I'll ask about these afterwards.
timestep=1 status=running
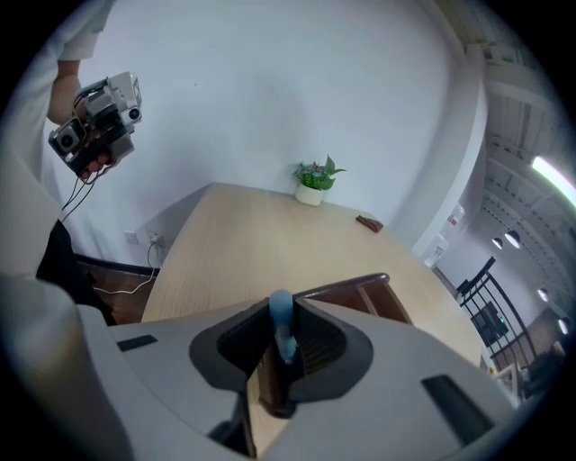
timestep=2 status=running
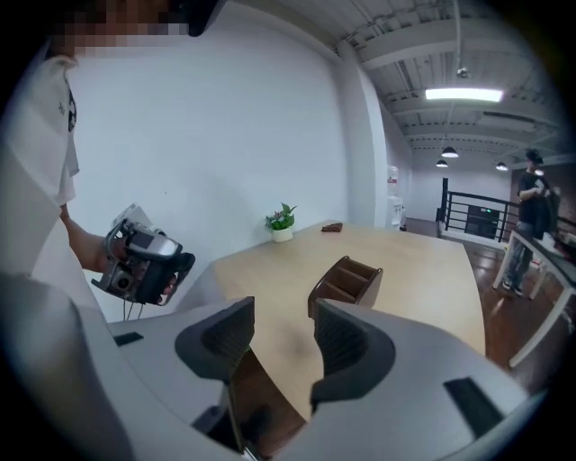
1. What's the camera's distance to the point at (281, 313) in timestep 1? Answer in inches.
3.8in.
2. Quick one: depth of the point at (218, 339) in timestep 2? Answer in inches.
Roughly 2.5in from the viewpoint.
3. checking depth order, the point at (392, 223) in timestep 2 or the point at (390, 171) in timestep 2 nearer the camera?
The point at (390, 171) in timestep 2, by the look of it.
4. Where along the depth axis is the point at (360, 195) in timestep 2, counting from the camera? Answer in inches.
The camera is 47.3in from the point at (360, 195) in timestep 2.
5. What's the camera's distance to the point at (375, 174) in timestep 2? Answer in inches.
About 41.2in.
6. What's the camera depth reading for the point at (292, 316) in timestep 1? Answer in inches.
Its depth is about 3.8in.
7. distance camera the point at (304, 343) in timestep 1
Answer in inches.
Looks like 3.4in.
